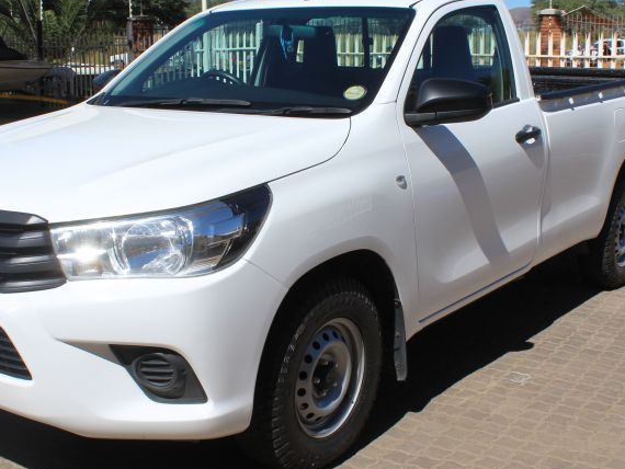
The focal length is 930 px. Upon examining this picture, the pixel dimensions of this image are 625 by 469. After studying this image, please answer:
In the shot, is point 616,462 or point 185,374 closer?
point 185,374

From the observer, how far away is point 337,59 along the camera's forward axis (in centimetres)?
445

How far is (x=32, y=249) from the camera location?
10.3ft

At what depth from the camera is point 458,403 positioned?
4.57m

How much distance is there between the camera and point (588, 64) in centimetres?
1715

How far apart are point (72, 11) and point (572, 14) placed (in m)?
22.0

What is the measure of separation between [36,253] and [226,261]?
0.65 meters

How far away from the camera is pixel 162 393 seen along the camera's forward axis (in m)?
3.16

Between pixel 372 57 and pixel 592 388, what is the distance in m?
2.00

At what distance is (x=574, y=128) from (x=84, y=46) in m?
17.7

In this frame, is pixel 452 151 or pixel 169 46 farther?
pixel 169 46

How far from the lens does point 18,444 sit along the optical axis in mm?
4079

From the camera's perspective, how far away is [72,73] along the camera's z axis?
70.6 ft

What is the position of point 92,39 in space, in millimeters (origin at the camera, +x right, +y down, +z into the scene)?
(-5073, -4493, 21297)

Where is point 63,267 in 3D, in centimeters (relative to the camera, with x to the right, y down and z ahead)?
(-84, 11, 311)

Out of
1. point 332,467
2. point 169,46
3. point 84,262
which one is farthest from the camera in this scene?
point 169,46

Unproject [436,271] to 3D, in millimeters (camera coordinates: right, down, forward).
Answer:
(556, 164, 4212)

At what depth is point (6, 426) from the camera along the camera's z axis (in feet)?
14.0

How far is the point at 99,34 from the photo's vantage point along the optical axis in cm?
2164

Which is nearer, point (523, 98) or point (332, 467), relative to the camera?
point (332, 467)

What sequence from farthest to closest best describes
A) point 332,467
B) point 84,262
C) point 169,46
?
point 169,46, point 332,467, point 84,262

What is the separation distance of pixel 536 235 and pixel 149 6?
39368 millimetres

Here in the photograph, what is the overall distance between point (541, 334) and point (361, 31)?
2.21 m
